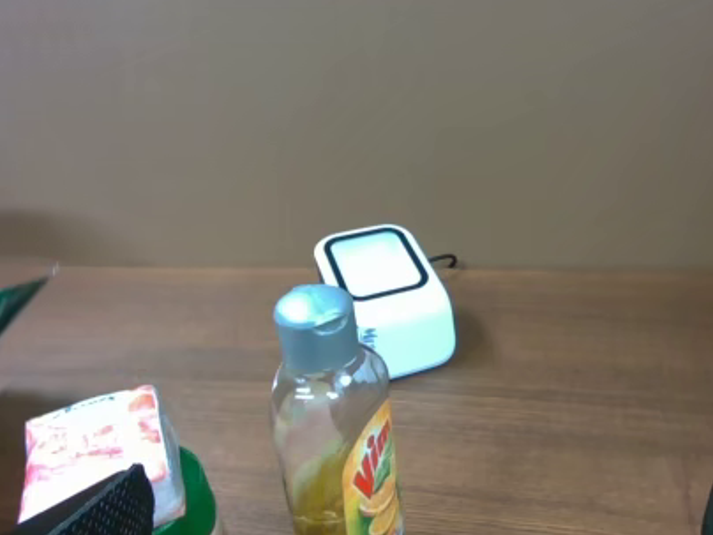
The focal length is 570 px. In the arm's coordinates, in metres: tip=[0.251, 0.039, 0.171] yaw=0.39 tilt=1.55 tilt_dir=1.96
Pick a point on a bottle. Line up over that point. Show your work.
Bottle: pixel (330, 414)
Spot straight below the gripper: below the image
Offset right in the image ≈ -0.043 m
Offset up in the image ≈ 0.113 m
Image right, in the arm's axes = (cos(yaw), sin(yaw)) = (cos(0.39), sin(0.39)) = (0.925, 0.380)
Image up, in the arm's axes = (-sin(yaw), cos(yaw)) = (-0.380, 0.925)
Move = offset right × image right + offset up × image up = -0.043 × (0.925, 0.380) + 0.113 × (-0.380, 0.925) = (-0.083, 0.088) m
Target = tip + move = (0.251, 0.039) + (-0.083, 0.088) = (0.168, 0.127) m
Distance to move = √((-0.083)² + 0.088²) = 0.121 m
Lined up to begin with (within 0.02 m)? 0.121 ≥ 0.02, so no
